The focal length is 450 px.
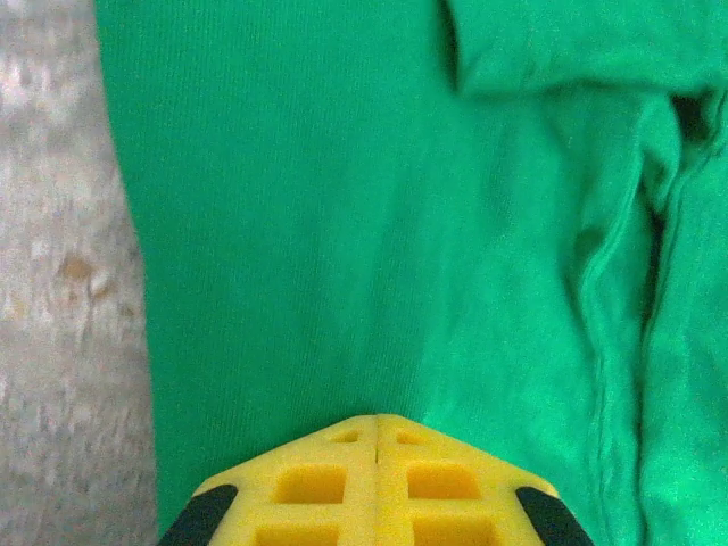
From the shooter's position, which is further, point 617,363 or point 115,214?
point 617,363

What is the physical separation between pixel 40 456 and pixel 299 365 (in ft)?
0.150

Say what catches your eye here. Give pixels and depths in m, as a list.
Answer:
- green cloth (341,205): 0.096 m

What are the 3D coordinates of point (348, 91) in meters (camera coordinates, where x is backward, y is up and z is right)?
(-0.096, 0.039, -0.005)

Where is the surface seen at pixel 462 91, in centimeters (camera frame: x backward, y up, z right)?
(-10.9, 4.5, 2.3)

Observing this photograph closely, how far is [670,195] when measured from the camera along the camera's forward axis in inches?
5.33

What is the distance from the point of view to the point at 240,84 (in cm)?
8.6

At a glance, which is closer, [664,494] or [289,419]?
[289,419]

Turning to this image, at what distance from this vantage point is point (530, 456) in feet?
0.386

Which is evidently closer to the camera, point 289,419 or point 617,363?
point 289,419

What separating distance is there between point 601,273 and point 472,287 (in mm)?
45

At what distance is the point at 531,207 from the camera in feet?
0.387

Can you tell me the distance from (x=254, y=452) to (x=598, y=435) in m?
0.099

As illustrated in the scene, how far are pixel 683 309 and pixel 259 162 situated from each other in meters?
0.137

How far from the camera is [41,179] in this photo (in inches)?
2.85

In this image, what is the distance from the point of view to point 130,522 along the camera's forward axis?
0.262 ft

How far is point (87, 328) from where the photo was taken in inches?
2.99

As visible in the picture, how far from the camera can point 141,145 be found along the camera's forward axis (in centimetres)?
7.8
